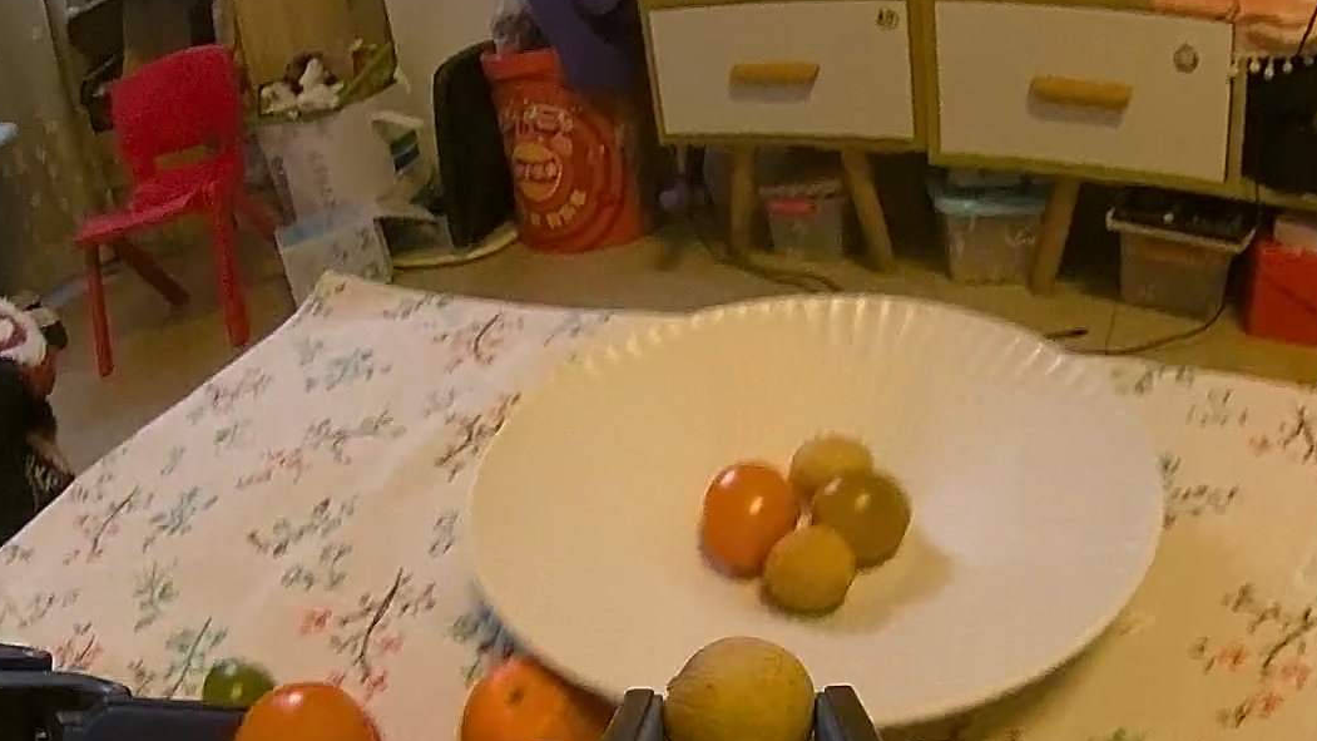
Question: I'm wondering how far the white ribbed plate at column 1033, row 483 is from the tan round fruit at column 810, row 568. (Unit: millimeters) Format: JSON
Answer: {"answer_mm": 80}

Question: Across, is the orange tomato at column 747, row 505 bigger than 44 mm? Format: JSON
Answer: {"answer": false}

Question: Give me the width of the tan round fruit at column 810, row 568, please. (Unit: millimeters) Format: JSON
Answer: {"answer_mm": 25}

Question: Tell me how far into the scene the tan round fruit at column 810, row 568 sits, measured from the camera. (Unit: millimeters) Format: JSON
Answer: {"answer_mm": 271}

Question: Please tell me the depth of the orange tomato at column 747, row 505 as seen from the camera. (Unit: millimeters) Format: JSON
Answer: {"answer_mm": 287}

